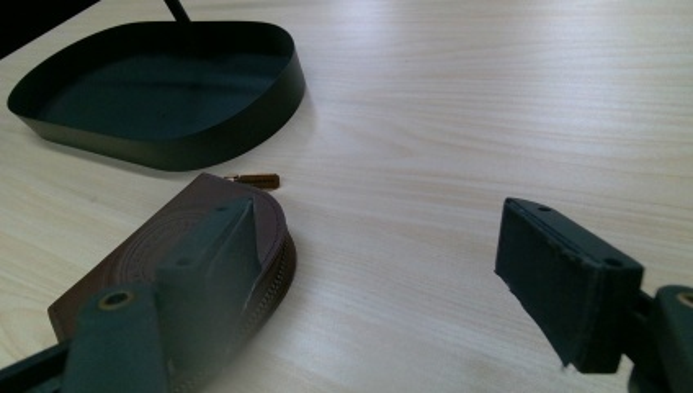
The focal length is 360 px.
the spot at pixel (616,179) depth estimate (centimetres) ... 17.8
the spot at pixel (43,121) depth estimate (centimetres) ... 28.1
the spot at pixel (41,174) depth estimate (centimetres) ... 28.3
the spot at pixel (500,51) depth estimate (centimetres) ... 26.5
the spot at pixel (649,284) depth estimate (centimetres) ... 14.4
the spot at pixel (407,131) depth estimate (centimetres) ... 23.0
